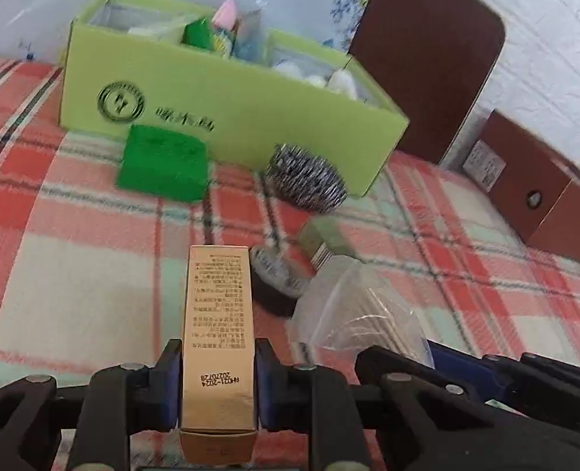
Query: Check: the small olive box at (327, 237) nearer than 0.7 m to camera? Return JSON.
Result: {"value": true}
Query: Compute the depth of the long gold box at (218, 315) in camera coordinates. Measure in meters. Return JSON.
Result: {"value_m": 0.137}
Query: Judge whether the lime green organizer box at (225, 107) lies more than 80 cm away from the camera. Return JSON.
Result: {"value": false}
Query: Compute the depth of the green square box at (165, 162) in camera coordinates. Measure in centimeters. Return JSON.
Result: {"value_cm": 28.0}
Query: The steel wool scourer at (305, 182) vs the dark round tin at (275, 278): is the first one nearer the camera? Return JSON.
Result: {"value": false}
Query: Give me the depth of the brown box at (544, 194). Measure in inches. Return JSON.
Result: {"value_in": 19.0}
